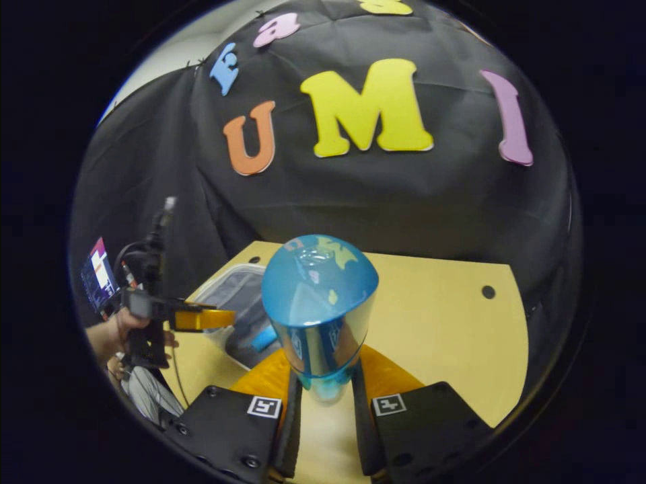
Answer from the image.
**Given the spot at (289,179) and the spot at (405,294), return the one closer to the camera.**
The spot at (405,294).

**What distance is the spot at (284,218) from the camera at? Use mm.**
Roughly 813 mm.

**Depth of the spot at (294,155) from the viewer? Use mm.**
Roughly 686 mm.

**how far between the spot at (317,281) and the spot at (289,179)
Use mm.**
Roughly 730 mm.

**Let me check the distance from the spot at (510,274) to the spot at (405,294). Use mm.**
Roughly 372 mm.

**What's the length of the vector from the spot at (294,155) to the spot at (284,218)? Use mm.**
Roughly 264 mm.

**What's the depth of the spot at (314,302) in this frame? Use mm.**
Roughly 60 mm.

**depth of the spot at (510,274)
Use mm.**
Roughly 500 mm.

